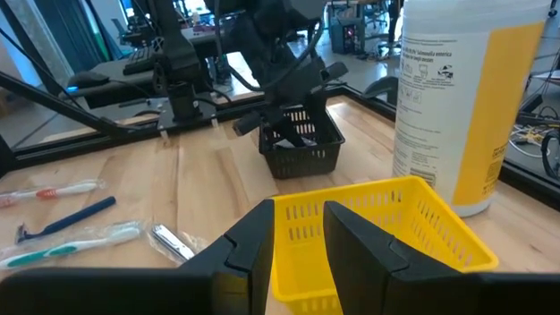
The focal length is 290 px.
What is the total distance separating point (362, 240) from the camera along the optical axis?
0.073 m

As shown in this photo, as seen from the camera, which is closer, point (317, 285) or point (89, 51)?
point (317, 285)

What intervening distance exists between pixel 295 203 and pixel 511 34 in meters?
0.219

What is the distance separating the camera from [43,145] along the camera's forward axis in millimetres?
600

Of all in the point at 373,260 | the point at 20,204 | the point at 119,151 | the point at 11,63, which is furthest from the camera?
the point at 11,63

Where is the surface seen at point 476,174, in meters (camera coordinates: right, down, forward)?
(0.190, 0.017, 0.281)

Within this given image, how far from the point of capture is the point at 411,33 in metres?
0.254

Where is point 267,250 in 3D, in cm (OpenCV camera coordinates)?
(-0.4, 2.6, 8.0)

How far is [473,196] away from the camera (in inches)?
11.58

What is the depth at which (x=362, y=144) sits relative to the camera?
474 millimetres

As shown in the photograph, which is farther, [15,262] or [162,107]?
[162,107]

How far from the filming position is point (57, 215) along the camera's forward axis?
407mm

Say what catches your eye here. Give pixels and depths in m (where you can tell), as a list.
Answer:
- black tray (301, 151): 0.385 m
- yellow tray (386, 225)

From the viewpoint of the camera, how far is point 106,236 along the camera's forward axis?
33.4cm

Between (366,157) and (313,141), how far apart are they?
0.274 ft

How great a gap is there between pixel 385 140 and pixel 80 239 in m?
0.453

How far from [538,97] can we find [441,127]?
2.925 meters

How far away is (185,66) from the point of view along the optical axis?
55.8 centimetres
